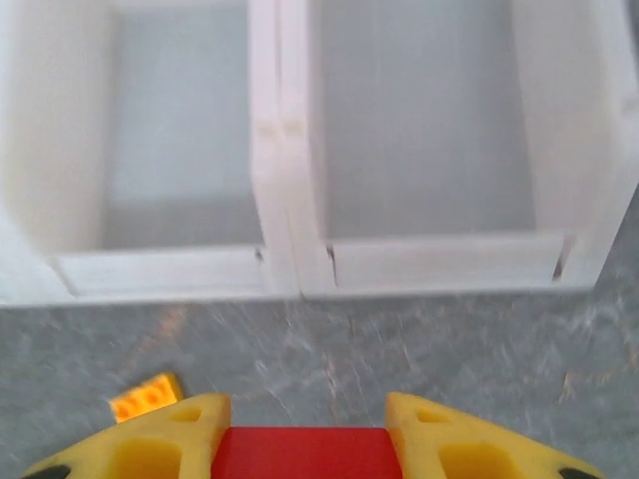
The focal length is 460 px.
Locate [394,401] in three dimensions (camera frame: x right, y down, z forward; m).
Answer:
(0.014, 0.031, 0.087)

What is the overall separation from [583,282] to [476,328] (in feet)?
0.171

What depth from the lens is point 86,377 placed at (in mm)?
236

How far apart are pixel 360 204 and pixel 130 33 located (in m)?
0.168

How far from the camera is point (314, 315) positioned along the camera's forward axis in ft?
0.751

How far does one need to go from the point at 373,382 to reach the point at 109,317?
14.1 cm

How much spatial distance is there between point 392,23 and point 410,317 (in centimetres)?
15.7

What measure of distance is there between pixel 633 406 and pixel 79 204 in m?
0.278

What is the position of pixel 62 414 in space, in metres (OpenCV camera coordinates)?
(-0.133, 0.091, 0.235)

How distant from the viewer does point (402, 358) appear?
0.220 m

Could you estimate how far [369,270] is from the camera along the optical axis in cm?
18.9

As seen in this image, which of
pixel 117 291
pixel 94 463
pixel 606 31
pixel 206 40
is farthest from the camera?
pixel 206 40

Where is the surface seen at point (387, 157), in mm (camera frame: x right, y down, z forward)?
(35, -42, 236)

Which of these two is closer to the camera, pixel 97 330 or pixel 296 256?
pixel 296 256

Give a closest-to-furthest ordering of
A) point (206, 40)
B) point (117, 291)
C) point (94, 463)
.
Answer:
point (94, 463) < point (117, 291) < point (206, 40)

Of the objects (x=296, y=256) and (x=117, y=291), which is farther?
(x=117, y=291)

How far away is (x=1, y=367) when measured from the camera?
0.243 meters

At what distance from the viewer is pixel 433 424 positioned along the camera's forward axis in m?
0.076

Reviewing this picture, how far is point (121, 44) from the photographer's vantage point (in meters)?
0.265

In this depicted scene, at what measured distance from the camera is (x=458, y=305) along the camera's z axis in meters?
0.222

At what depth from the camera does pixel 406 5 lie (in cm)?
25.1

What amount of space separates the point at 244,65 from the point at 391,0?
0.087m

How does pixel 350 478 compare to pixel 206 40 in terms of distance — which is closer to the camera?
pixel 350 478
